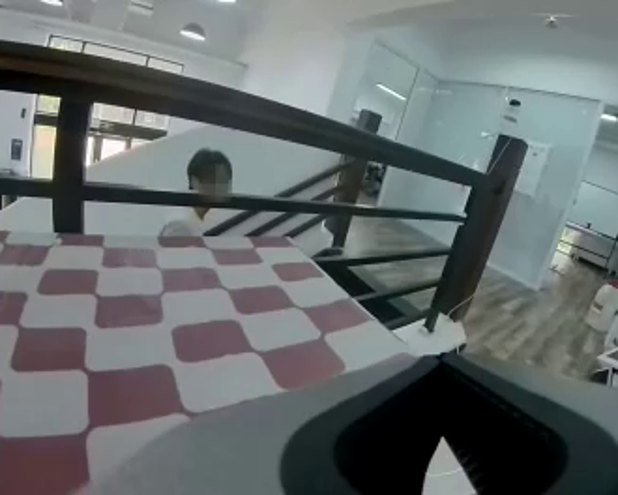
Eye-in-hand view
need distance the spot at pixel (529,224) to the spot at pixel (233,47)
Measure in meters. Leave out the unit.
6.280
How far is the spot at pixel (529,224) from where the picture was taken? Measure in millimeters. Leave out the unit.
2721
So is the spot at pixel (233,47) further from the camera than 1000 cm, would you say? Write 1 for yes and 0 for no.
0
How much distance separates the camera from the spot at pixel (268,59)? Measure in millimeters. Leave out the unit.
4663
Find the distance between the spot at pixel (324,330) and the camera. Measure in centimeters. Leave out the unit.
42.0
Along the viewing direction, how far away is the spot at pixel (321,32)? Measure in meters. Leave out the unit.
3.282
